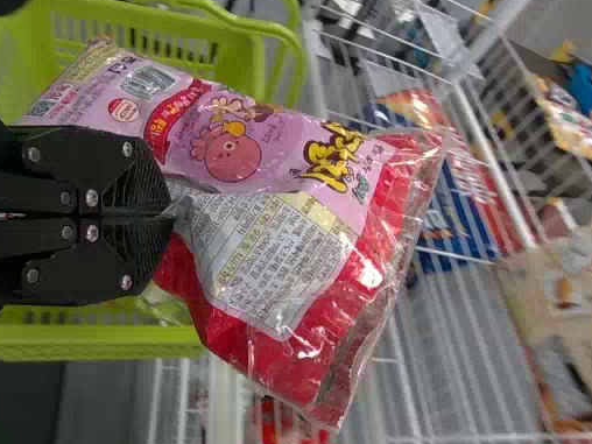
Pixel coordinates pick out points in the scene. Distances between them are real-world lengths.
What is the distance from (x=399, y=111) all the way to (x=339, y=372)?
50.4 cm

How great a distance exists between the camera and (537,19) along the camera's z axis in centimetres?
179.2

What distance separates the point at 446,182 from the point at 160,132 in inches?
16.71

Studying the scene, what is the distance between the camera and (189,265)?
0.187m

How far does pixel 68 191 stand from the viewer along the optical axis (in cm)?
12.5

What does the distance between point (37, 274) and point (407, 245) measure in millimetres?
140

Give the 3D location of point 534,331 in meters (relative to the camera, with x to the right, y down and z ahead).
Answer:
(0.205, 0.095, 0.382)

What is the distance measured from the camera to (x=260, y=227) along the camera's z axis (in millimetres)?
176

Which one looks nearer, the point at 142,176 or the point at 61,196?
the point at 61,196

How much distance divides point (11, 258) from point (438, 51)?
2161mm

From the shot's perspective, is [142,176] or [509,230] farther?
[509,230]

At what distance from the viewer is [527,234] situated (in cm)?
50.8

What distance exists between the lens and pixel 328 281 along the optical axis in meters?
0.177

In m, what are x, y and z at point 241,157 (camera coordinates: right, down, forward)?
(-0.024, -0.029, 0.207)

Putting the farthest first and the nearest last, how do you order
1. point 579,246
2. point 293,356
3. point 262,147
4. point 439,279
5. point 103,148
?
point 439,279 > point 579,246 > point 262,147 > point 293,356 > point 103,148

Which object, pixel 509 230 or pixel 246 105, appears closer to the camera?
pixel 246 105

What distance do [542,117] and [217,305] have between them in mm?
1307

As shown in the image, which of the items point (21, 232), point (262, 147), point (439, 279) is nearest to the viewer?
point (21, 232)

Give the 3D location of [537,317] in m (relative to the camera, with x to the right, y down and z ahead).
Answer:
(0.207, 0.082, 0.381)

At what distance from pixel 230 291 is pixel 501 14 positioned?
0.612 meters

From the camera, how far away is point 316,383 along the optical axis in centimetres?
17.0

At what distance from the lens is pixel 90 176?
133 millimetres

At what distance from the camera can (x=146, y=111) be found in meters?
0.233
